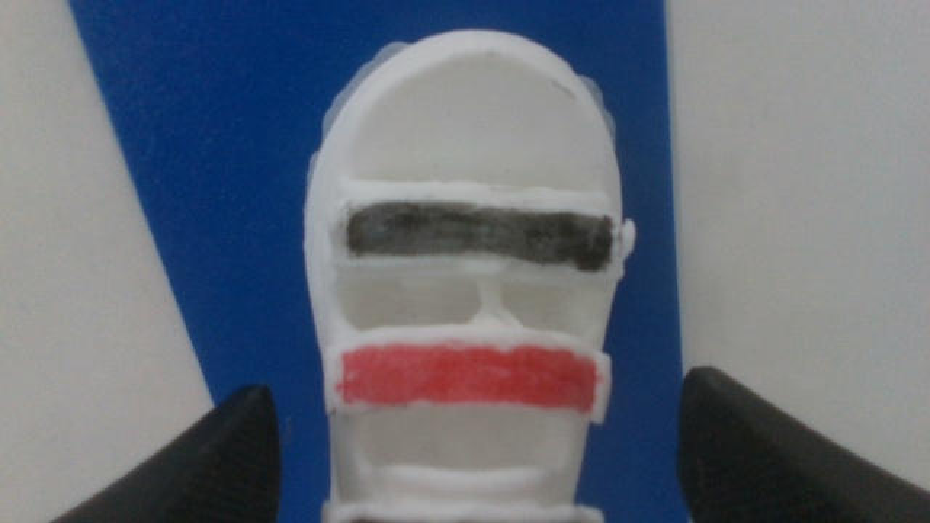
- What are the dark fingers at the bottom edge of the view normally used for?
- They are used for gripping and picking up objects.
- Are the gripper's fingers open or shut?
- Open
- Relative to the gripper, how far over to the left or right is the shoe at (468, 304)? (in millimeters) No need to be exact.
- 3 mm left
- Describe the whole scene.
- A white object with a rounded end, shaped like a shoe or sandal, lies on a blue surface with pale areas on either side. It has raised bands across it, one painted black and one painted red. Two blurry dark gripper fingers reach in from the bottom corners.
